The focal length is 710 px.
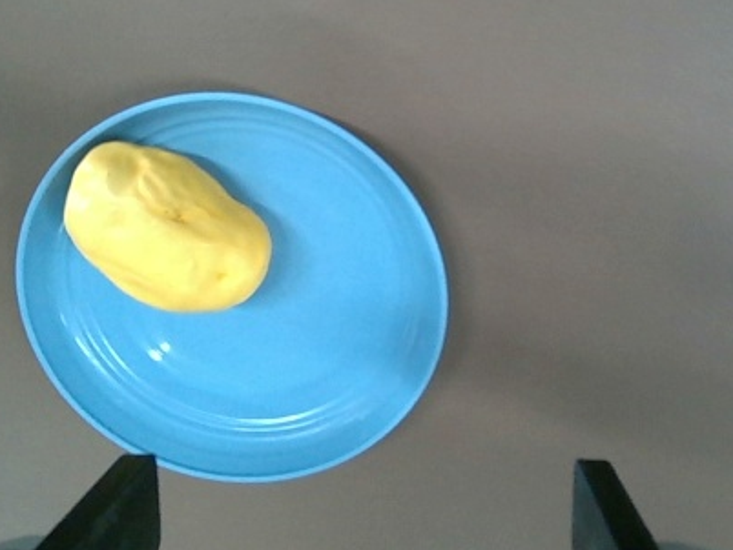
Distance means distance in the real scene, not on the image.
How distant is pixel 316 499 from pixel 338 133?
0.211 meters

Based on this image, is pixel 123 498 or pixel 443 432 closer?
pixel 123 498

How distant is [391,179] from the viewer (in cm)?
30.6

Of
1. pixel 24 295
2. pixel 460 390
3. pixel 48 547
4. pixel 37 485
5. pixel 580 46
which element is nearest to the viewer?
pixel 48 547

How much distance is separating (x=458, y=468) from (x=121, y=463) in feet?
0.878

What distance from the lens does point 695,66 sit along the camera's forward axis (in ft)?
0.980

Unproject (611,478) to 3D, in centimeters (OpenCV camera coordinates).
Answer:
(4.8, 3.9, 13.7)

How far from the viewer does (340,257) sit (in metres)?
0.336

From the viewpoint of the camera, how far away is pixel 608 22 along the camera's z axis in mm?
294

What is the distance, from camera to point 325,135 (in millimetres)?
309

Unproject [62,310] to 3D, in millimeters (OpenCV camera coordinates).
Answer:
(-146, 16, 353)

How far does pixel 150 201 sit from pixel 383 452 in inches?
7.33

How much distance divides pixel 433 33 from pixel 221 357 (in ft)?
0.616

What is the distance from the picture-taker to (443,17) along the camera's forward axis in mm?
299

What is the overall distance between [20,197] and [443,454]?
24.9 centimetres

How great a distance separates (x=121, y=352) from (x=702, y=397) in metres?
0.298

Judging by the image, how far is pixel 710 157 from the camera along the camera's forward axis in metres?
0.314

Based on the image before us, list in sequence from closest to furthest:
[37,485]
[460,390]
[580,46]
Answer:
[580,46], [460,390], [37,485]

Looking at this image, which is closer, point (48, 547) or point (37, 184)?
point (48, 547)

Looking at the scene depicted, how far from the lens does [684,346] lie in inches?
13.86

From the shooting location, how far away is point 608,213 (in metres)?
0.328

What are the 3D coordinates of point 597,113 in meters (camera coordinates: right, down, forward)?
(0.105, -0.073, 0.310)

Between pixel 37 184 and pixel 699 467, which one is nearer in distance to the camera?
pixel 37 184
